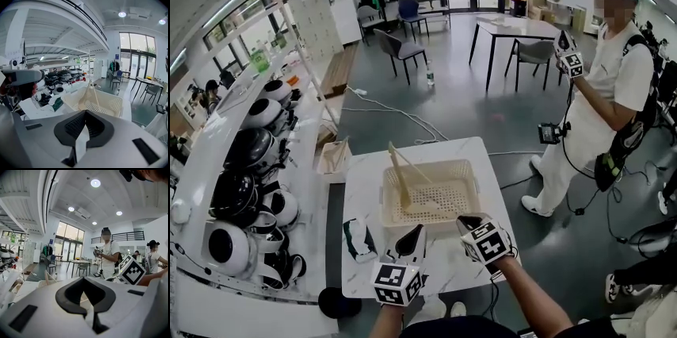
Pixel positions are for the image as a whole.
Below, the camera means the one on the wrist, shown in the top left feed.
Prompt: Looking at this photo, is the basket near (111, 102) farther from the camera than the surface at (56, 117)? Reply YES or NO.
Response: YES.

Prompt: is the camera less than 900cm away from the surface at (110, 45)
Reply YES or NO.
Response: YES.

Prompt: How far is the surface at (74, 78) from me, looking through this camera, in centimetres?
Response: It's 146.1cm away.

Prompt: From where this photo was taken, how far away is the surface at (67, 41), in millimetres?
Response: Close to 2289mm.

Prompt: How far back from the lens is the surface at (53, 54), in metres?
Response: 1.322m.

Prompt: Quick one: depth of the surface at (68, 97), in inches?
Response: The camera is 14.7in from the surface at (68, 97).

